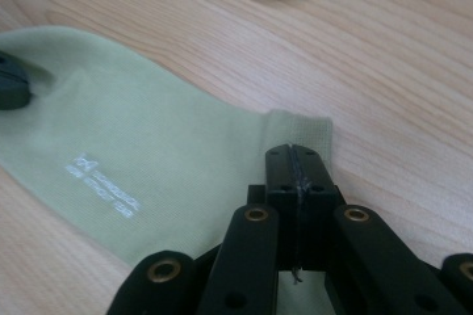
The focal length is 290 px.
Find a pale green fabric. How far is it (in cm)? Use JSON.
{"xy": [137, 154], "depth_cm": 12.6}
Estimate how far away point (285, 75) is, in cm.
13.4
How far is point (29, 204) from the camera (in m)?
0.124
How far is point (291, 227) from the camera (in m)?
0.078
